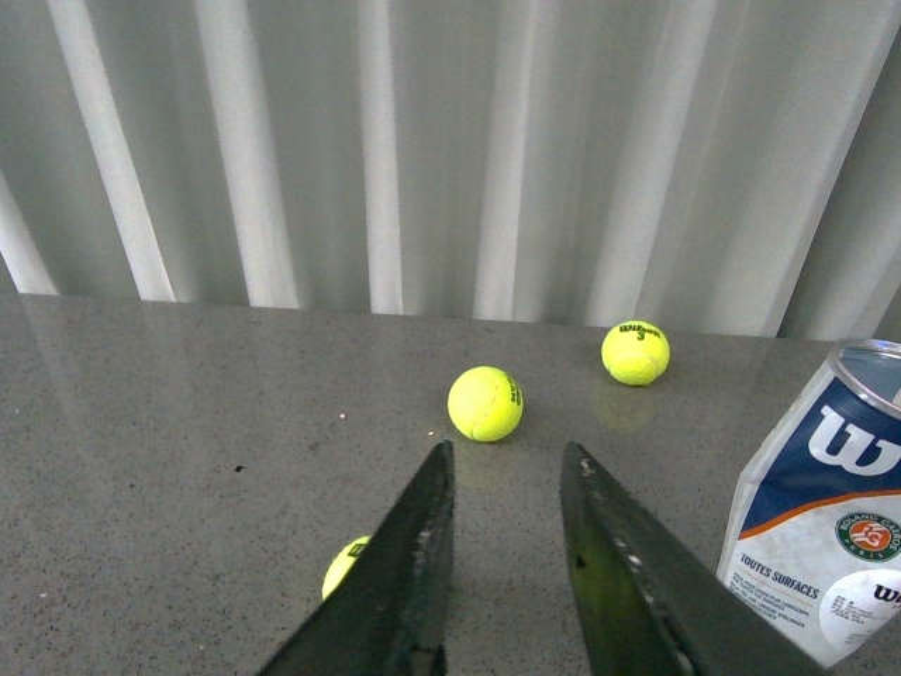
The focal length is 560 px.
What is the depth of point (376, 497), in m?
0.447
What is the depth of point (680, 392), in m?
0.599
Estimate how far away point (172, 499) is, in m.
0.434
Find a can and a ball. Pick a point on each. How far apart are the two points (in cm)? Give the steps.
Can: pixel (811, 548), depth ≈ 29.4 cm
Ball: pixel (486, 404), depth ≈ 47.6 cm
Gap in the image plane ≈ 17.0 cm
Depth gap = 47.6 − 29.4 = 18.2 cm
Distance = √(gap in the image plane² + depth gap²) = √(17.0² + 18.2²) = 24.9 cm
